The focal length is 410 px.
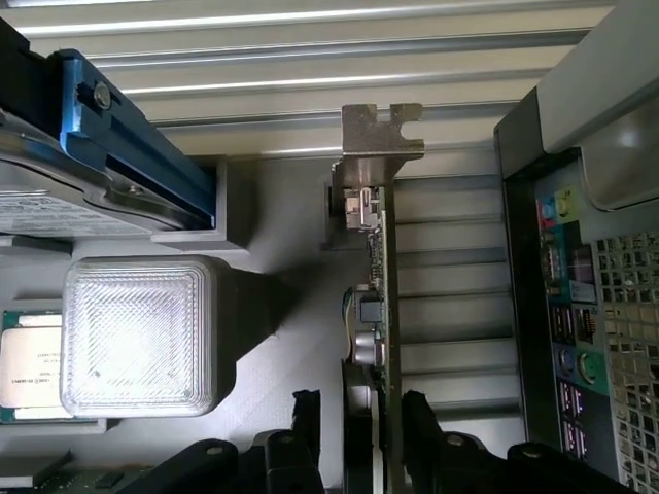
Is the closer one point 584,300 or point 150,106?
point 584,300

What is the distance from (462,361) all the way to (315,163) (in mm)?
131

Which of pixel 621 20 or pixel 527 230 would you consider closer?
pixel 621 20

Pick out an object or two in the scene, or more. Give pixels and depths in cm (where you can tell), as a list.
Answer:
- gpu (376, 279)
- chip (26, 361): 19.3 cm

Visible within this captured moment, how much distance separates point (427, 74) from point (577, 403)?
18.1 centimetres

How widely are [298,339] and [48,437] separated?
13.5 centimetres

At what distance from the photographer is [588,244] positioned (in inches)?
6.35

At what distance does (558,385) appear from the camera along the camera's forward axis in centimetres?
18.9

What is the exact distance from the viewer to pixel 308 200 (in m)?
0.216

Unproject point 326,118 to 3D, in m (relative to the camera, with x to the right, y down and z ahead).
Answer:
(-0.001, -0.074, 0.224)

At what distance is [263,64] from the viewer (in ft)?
0.748

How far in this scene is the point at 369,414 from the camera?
12.5cm

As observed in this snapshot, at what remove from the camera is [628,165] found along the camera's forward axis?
0.141m

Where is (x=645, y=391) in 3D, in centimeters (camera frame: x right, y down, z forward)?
(10.8, 4.8, 13.6)

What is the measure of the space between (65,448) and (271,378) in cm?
11.0

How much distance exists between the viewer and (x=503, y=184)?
0.205 metres

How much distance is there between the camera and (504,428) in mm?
207

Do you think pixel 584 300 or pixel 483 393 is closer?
pixel 584 300
